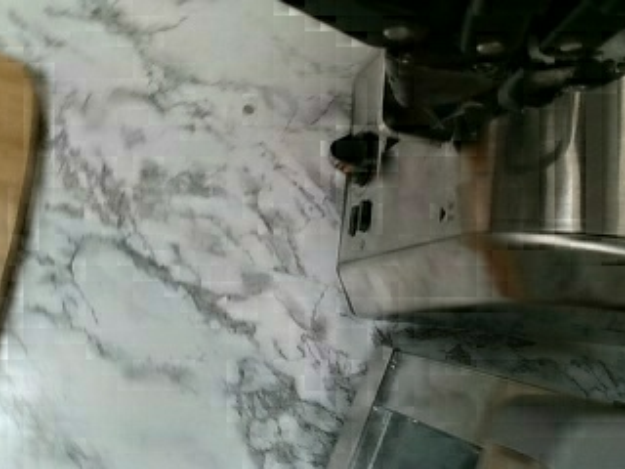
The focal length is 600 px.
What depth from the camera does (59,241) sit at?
31.3 centimetres

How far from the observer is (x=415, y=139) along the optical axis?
0.246 m

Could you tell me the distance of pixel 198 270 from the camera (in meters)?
0.328

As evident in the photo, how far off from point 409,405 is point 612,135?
0.143 m

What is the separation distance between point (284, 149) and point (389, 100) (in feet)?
0.512

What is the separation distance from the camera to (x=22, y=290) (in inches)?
12.04

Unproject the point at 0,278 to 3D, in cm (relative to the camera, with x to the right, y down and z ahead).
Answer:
(-14.3, 2.0, 28.8)

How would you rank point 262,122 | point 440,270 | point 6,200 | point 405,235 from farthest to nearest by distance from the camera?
1. point 262,122
2. point 6,200
3. point 405,235
4. point 440,270

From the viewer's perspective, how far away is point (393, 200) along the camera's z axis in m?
0.261

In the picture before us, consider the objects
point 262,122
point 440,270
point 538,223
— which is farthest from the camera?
point 262,122

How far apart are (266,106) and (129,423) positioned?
7.24 inches

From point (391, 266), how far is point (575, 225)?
0.091 m

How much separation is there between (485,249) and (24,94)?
0.232 meters

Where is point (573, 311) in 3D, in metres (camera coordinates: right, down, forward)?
(0.088, 0.026, 0.199)

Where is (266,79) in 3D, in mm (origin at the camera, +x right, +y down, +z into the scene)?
(-26, -90, 351)

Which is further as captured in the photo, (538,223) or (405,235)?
(405,235)

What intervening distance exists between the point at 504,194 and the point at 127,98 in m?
0.220

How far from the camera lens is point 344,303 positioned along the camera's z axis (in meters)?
0.346

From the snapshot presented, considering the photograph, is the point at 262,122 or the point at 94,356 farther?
the point at 262,122

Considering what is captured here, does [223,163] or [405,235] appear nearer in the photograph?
[405,235]

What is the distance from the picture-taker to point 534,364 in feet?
1.223

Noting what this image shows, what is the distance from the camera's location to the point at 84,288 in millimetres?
313

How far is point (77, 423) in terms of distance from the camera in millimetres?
305
